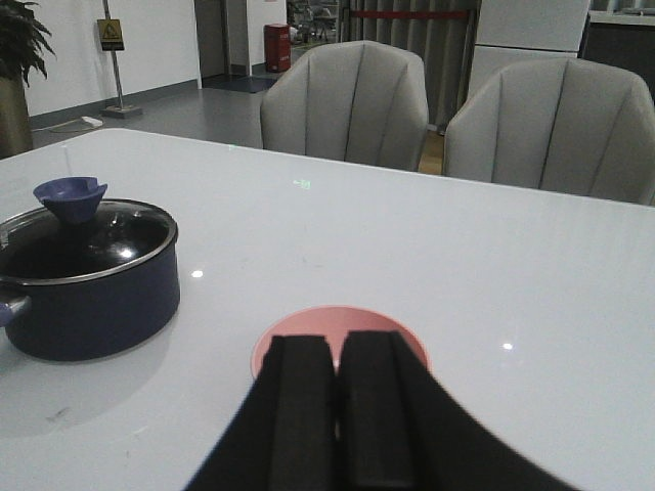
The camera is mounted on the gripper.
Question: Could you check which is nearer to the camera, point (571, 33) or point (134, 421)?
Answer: point (134, 421)

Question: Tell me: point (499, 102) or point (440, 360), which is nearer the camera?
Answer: point (440, 360)

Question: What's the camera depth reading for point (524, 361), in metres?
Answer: 0.464

